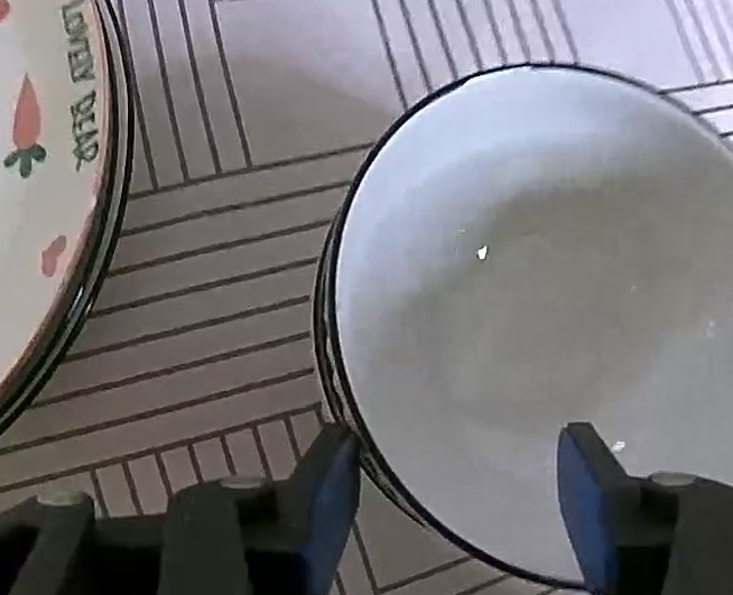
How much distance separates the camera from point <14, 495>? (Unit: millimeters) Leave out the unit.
235
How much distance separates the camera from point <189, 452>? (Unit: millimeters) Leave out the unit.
250
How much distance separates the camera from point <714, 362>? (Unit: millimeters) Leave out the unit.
181
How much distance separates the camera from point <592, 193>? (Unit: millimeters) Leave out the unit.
186
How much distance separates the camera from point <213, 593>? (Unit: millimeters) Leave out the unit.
79
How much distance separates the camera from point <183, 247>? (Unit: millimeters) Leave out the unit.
259
